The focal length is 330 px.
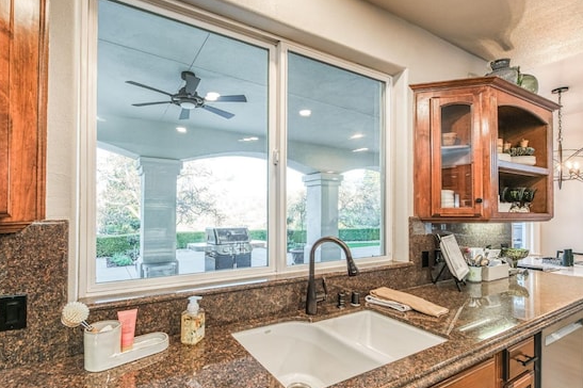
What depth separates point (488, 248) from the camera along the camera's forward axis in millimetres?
2372

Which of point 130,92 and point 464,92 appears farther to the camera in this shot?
point 464,92

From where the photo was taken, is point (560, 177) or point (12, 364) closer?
point (12, 364)

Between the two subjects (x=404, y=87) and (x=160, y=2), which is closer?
(x=160, y=2)

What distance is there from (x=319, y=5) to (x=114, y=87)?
1.07m

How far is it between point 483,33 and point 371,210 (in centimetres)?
140

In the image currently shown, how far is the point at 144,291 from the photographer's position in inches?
50.8

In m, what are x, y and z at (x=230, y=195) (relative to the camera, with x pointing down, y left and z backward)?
(0.01, 0.31, -1.68)

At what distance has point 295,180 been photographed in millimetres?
1824

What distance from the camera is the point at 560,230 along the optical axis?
4506 millimetres

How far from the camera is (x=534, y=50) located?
2386 mm

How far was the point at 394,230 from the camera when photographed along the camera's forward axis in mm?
2067

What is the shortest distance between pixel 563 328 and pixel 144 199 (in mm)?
2105

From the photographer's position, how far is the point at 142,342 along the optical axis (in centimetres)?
108

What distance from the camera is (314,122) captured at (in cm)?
206

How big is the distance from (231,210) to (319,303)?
64cm

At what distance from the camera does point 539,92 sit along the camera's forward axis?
3.68 metres

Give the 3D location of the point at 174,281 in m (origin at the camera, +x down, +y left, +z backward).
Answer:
(0.38, 0.50, -1.39)

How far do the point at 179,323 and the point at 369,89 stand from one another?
1.77m

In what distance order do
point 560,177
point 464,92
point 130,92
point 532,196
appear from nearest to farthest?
point 130,92 → point 464,92 → point 532,196 → point 560,177

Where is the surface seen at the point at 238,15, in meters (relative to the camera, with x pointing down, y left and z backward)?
(-0.82, 0.24, -1.52)

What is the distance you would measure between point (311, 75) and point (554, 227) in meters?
4.65

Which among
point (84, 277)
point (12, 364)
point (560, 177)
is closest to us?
point (12, 364)
